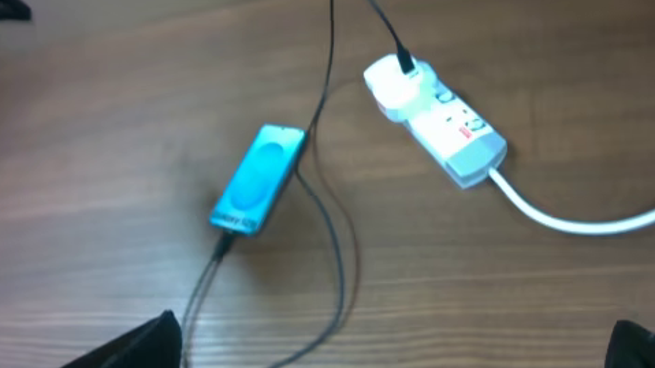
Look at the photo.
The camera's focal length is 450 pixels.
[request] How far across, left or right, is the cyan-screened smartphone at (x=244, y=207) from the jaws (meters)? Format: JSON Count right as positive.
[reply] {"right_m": -0.173}
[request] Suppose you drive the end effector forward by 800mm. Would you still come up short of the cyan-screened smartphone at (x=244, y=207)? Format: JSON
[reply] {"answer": false}
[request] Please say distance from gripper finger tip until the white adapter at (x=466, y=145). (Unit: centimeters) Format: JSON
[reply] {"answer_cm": 38.1}
